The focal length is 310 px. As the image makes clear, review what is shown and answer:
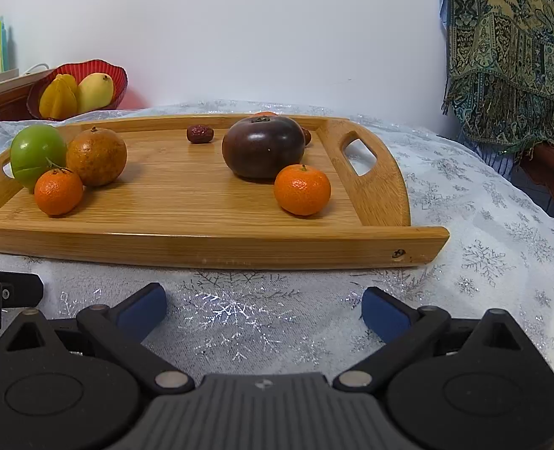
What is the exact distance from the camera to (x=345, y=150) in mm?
314

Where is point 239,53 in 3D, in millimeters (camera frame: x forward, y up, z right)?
(608, 371, -79)

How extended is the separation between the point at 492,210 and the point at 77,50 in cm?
88.1

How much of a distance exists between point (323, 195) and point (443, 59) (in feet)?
2.131

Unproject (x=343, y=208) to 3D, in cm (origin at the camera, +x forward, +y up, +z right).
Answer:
(22.1, 1.1, 4.7)

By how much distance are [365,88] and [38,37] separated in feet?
2.813

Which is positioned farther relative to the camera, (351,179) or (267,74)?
(267,74)

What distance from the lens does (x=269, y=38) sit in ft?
1.931

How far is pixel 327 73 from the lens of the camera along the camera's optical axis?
62.8cm

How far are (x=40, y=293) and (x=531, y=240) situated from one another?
0.379m

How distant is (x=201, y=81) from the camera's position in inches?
25.20

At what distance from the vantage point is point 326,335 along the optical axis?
144mm

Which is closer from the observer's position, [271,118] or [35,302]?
[35,302]

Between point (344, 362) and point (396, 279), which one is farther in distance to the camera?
point (396, 279)

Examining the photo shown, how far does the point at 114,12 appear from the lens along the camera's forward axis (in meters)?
0.534

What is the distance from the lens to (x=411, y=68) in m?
0.609

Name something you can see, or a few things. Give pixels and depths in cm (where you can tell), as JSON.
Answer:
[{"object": "small mandarin", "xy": [301, 189], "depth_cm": 19.7}, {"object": "red bowl", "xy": [119, 79], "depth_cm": 53.7}, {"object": "patterned shawl", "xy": [522, 42]}, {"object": "bamboo tray", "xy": [184, 246], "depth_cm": 16.1}, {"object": "stemmed mandarin", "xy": [58, 191], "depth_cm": 18.4}, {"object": "red date", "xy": [199, 133], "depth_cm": 31.7}]

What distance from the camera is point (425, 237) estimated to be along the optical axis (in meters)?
0.164
